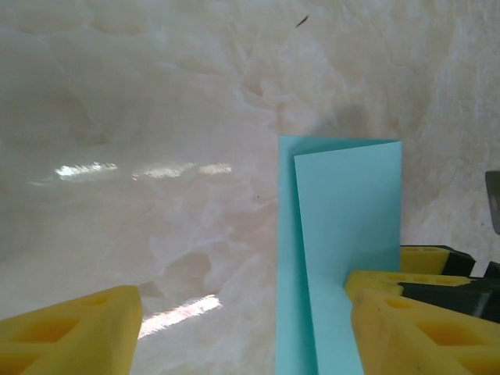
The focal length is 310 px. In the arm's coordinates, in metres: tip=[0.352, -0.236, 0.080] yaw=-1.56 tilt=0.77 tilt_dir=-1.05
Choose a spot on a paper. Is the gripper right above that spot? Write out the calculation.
Paper: pixel (339, 185)
Going straight down, the gripper lands at: (158, 251)
Offset right in the picture ≈ 0.105 m
Offset up in the picture ≈ 0.027 m
Picture right, in the arm's axes = (cos(yaw), sin(yaw)) = (cos(-1.56), sin(-1.56)) = (0.011, -1.000)
Picture up, in the arm's axes = (-sin(yaw), cos(yaw)) = (1.000, 0.011)
Move = offset right × picture right + offset up × picture up = 0.105 × (0.011, -1.000) + 0.027 × (1.000, 0.011) = (0.028, -0.105) m
Target = tip + move = (0.352, -0.236) + (0.028, -0.105) = (0.380, -0.341) m
Length of the move = √(0.028² + (-0.105)²) = 0.109 m
Lined up (within 0.02 m)? 0.109 ≥ 0.02, so no
